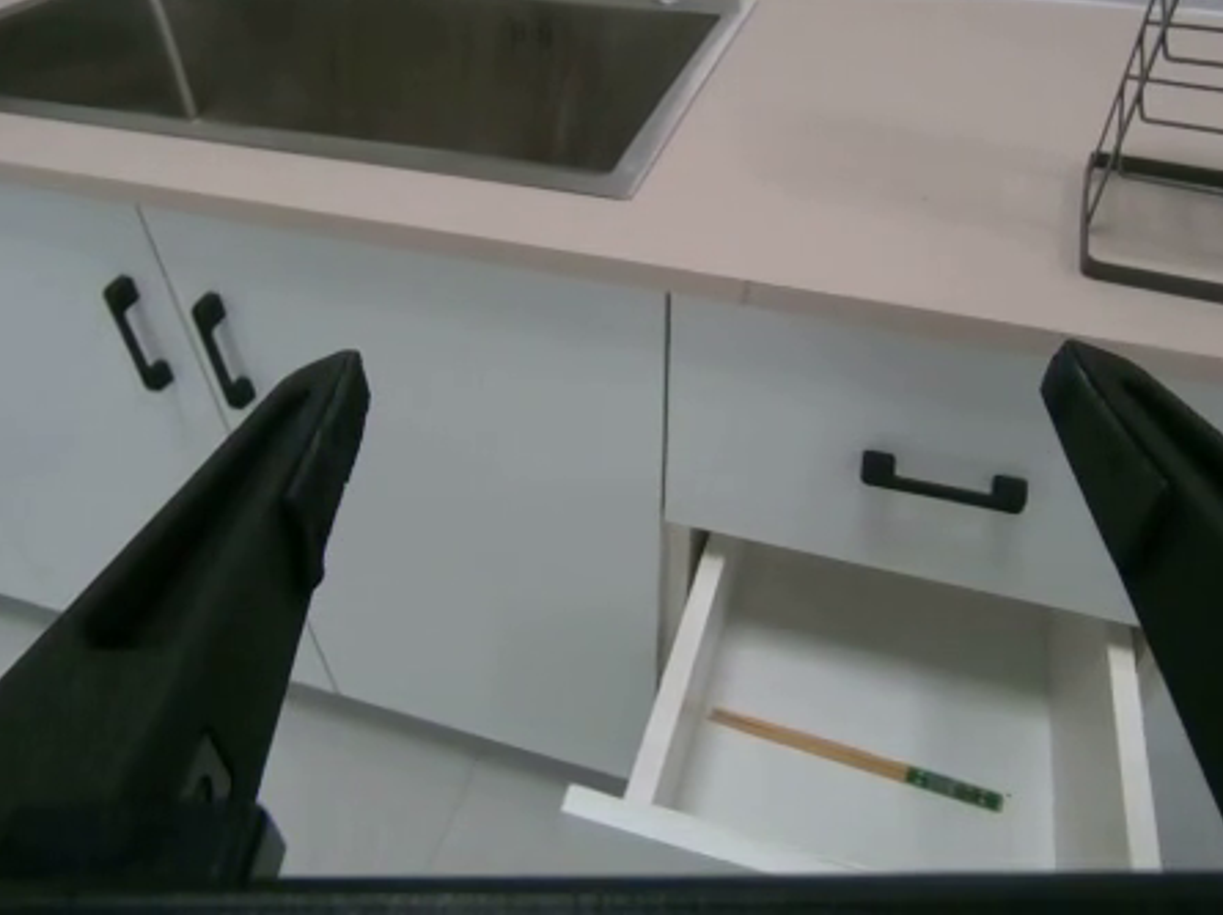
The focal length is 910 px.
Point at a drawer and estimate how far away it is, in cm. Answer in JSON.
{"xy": [966, 682], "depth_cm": 79.1}
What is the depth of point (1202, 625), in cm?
9.7
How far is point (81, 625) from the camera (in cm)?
8.0
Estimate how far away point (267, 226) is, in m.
0.586
